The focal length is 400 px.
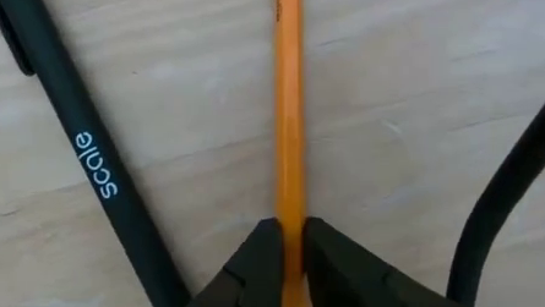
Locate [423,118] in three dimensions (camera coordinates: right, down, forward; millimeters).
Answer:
(36, -9, 98)

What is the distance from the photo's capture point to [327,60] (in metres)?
0.097

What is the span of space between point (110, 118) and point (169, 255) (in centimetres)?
3.6

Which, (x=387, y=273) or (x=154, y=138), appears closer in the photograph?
(x=387, y=273)

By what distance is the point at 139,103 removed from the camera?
0.096 meters

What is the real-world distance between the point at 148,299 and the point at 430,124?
0.081 metres

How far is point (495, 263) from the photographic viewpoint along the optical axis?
98mm

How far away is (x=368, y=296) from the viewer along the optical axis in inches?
2.54

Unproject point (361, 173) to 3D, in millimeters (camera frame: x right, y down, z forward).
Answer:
(22, 5, 97)

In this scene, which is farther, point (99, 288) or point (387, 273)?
point (99, 288)

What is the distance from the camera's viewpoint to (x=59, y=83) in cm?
9.1

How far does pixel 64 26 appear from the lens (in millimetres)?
96

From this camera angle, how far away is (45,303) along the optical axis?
0.311ft

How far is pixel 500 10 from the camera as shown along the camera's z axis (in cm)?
9.9

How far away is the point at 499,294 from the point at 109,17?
0.117 meters

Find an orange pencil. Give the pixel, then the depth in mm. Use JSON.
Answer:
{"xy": [289, 85], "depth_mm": 95}

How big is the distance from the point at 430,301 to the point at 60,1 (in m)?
0.103
